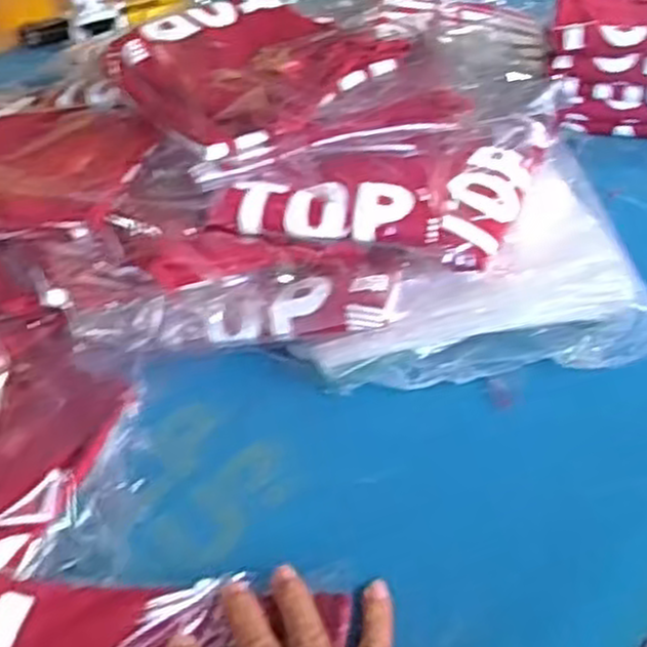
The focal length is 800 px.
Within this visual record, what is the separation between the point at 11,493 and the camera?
556 millimetres

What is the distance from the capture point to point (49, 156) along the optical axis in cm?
71.7

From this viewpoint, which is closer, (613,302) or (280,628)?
(280,628)

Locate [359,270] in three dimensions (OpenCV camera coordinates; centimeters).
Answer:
(3.0, -4.5, 64.7)

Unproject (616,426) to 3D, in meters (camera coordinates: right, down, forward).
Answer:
(0.202, 0.070, 0.544)

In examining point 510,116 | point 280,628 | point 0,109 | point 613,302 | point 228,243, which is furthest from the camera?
point 0,109

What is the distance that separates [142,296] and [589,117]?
0.493 m

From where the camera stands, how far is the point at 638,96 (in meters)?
0.759

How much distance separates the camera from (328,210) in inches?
25.34

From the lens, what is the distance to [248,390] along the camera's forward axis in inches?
23.94

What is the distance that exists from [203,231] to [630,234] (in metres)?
0.375

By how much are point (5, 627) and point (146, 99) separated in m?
0.408

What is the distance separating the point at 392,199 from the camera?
0.641 m

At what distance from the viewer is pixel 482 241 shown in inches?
25.61

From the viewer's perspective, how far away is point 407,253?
0.666 meters

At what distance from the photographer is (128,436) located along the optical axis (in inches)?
23.05

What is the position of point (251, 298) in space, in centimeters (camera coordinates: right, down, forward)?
(-5.2, -2.2, 62.4)

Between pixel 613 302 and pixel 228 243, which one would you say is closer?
pixel 613 302

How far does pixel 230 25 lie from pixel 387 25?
0.215 m

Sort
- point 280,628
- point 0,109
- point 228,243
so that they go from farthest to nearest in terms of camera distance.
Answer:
point 0,109 > point 228,243 > point 280,628

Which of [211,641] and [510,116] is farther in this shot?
[510,116]

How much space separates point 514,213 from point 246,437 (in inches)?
11.45

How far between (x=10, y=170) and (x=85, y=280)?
0.170m
